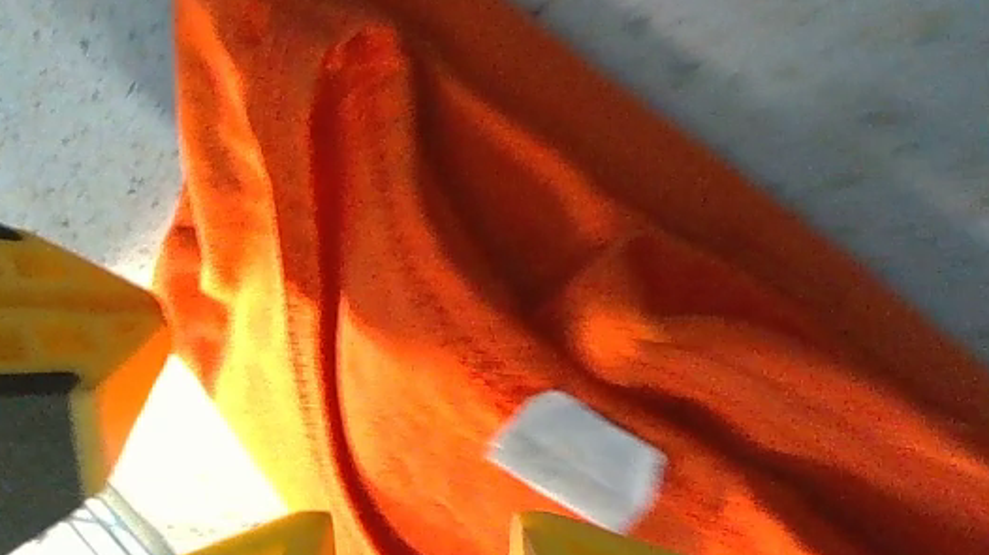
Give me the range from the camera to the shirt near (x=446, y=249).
12.7 centimetres

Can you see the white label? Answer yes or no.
Yes

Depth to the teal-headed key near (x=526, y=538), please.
I can't find the teal-headed key in this picture.

